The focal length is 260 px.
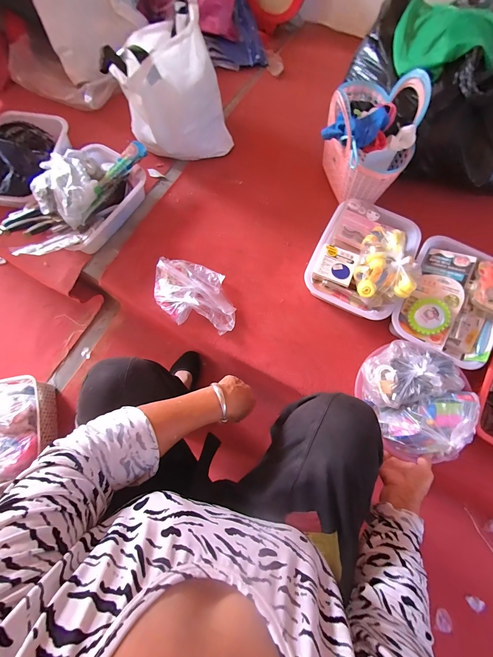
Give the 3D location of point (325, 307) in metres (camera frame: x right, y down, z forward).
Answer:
(0.197, -0.052, 0.655)

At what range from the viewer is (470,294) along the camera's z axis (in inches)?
22.86

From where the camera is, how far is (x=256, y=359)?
630 mm

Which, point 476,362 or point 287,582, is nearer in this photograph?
point 287,582

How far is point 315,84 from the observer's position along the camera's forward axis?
0.858 m

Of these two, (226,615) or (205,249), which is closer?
(226,615)

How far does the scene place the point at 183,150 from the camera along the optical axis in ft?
2.434

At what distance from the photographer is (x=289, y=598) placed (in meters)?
0.222

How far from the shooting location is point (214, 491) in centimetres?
40.1

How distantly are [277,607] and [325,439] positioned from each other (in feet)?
0.639

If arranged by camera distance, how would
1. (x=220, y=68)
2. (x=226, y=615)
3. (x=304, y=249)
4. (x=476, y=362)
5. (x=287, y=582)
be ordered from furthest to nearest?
1. (x=220, y=68)
2. (x=304, y=249)
3. (x=476, y=362)
4. (x=287, y=582)
5. (x=226, y=615)

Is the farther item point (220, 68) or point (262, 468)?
point (220, 68)

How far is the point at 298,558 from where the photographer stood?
26.5 centimetres

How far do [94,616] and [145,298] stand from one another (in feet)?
2.300

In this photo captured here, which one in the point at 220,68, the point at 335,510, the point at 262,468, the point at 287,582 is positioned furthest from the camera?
the point at 220,68

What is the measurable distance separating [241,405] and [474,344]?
533mm

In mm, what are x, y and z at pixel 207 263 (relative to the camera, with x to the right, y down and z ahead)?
(-104, -173, 702)

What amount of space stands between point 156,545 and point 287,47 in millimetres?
1446

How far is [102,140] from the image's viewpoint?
95.2 cm

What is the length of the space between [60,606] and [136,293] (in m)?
0.692

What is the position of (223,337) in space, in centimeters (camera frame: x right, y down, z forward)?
(-5.6, 2.3, 64.6)

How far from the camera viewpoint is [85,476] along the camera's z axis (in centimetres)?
27.4

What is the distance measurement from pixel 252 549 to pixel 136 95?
0.895 metres
